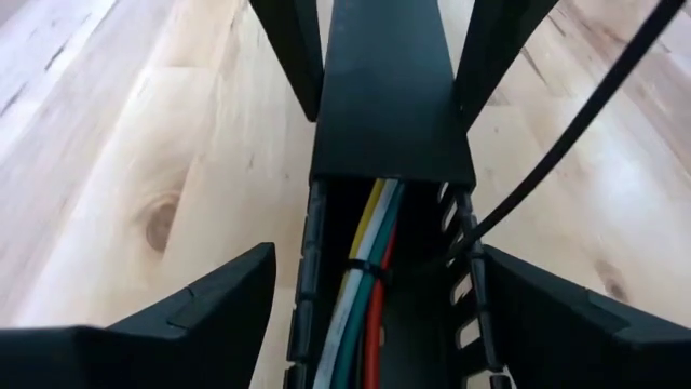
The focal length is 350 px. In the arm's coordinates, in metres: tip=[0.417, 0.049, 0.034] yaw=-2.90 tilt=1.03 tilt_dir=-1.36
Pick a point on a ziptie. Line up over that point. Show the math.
Ziptie: at (365, 269)
Where the gripper would land: (380, 258)
Offset right in the picture ~ -0.005 m
Offset up in the picture ~ -0.005 m
Picture right, in the arm's axes = (cos(yaw), sin(yaw)) = (cos(-2.90), sin(-2.90)) = (-0.971, -0.239)
Picture up, in the arm's axes = (-sin(yaw), cos(yaw)) = (0.239, -0.971)
Move = offset right * picture right + offset up * picture up = -0.005 * (-0.971, -0.239) + (-0.005) * (0.239, -0.971) = (0.004, 0.006) m
Target = tip + move = (0.417, 0.049) + (0.004, 0.006) = (0.421, 0.055) m
Length of the move = sqrt(0.004**2 + 0.006**2) = 0.007 m
Lined up already (within 0.02 m)? 0.007 < 0.02, so yes
